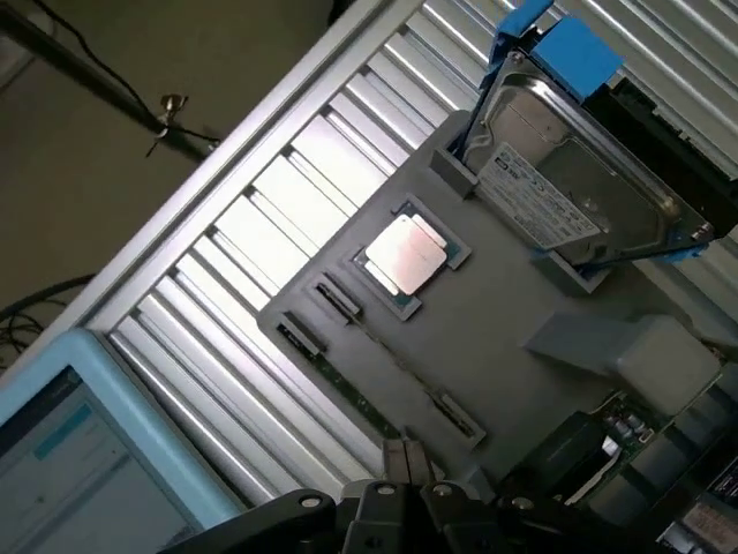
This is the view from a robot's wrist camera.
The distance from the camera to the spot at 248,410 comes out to 0.32 m.
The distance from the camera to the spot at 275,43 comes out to 1.19 m.
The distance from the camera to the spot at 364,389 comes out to 0.31 m.
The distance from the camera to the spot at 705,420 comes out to 0.30 m.
